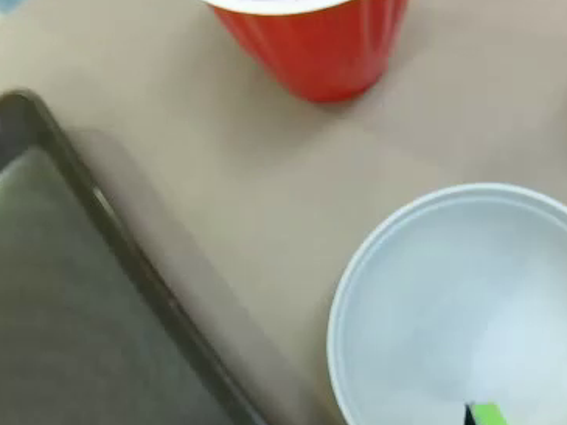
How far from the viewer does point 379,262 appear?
213mm

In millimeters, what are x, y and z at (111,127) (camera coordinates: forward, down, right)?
(282, -44, -90)

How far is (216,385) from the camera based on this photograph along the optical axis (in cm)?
23.7

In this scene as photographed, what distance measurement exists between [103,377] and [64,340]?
0.091 feet

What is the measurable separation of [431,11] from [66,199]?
20.9 cm

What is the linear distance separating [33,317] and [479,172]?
0.227 m

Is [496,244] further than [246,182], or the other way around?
[246,182]

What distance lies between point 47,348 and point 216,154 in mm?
128

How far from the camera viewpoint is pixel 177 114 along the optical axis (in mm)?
277

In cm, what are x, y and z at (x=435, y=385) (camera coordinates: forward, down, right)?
(22.6, 7.4, 6.5)

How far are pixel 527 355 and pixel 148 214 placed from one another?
0.186 metres

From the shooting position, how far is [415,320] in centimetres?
23.3

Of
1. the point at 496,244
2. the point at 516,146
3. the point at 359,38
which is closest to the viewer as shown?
the point at 359,38

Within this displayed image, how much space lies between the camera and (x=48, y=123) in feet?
0.839

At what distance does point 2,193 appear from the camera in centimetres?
28.2

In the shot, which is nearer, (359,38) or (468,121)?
(359,38)

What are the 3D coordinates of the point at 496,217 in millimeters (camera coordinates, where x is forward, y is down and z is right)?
(210, 2, 83)

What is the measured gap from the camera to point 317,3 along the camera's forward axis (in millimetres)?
158

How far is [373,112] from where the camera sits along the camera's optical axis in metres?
0.260

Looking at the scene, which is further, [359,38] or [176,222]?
[176,222]

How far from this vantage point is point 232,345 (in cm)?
24.6

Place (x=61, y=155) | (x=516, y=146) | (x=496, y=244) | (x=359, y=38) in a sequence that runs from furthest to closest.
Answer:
(x=61, y=155) → (x=516, y=146) → (x=496, y=244) → (x=359, y=38)

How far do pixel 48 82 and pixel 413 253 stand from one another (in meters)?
0.220
